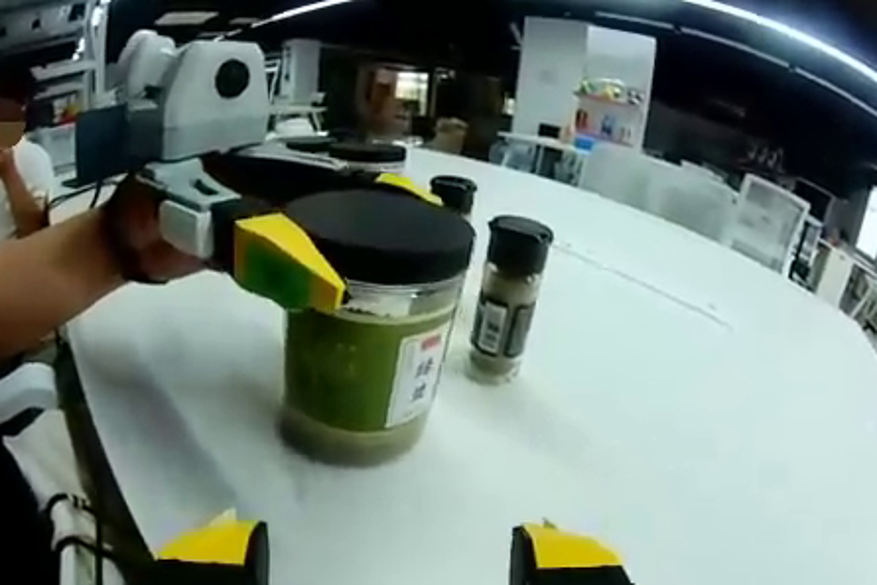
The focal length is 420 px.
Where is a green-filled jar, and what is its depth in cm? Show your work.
Position in the image: (363, 361)
Edge pixels: (289, 324), (451, 329)
Size in the image = √((451 − 289)² + (329 − 324)²) = 162 px
Physical size ≈ 7.0 cm
Depth = focal length × physical size / size in the image = 420 × 7.0 / 162 = 18.1 cm
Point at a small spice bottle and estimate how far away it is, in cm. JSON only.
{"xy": [521, 241], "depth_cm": 22.5}
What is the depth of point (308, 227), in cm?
15.2
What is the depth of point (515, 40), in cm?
424.5
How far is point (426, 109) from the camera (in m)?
4.98
